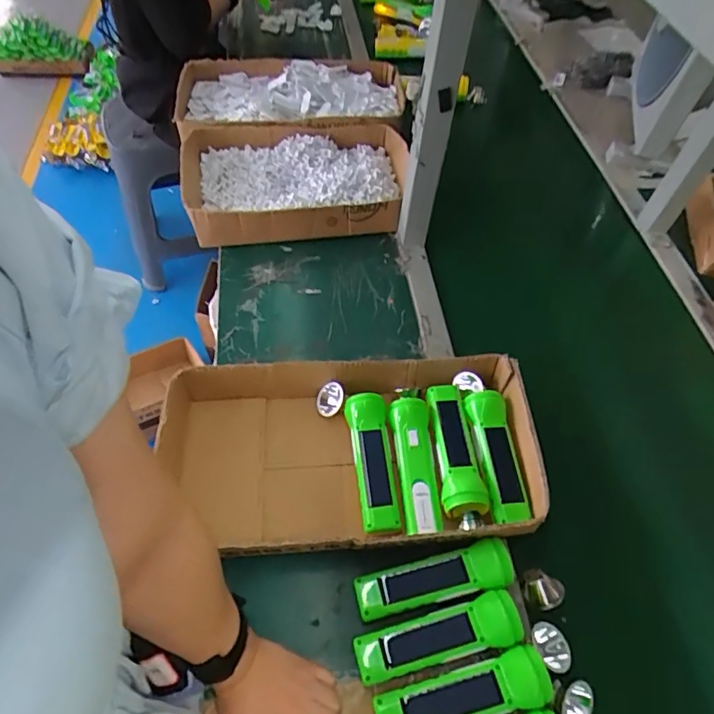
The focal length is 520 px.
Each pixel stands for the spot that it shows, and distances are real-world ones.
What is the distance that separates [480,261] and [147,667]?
1.07 meters

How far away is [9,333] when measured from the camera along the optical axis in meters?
0.18

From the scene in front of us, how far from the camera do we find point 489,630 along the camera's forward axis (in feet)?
1.65

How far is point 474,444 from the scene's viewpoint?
62.5 centimetres

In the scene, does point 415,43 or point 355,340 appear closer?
point 355,340

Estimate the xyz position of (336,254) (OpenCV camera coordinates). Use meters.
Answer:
(-0.032, -0.165, 0.831)

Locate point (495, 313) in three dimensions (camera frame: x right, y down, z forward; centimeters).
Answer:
(36.5, -11.4, 136.4)

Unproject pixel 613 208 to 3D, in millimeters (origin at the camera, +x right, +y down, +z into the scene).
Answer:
(508, -294, 1020)

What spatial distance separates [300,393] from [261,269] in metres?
0.24

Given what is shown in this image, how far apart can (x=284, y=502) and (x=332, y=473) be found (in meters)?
0.07

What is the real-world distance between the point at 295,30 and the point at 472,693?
1.36m

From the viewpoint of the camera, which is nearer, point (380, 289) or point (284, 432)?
point (284, 432)

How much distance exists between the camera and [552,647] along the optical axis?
1.675 feet

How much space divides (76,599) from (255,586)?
39.5cm

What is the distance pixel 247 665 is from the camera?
47.5 centimetres

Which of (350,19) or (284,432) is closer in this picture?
(284,432)

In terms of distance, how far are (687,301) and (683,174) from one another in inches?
8.18

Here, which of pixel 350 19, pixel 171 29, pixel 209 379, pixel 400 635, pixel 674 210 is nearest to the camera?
pixel 400 635

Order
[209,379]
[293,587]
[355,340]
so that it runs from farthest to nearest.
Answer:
1. [355,340]
2. [209,379]
3. [293,587]

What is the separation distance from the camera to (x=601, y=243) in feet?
3.55

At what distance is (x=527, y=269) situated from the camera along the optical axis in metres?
1.23

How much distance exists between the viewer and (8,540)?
0.599 feet

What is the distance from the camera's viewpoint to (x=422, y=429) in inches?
24.59
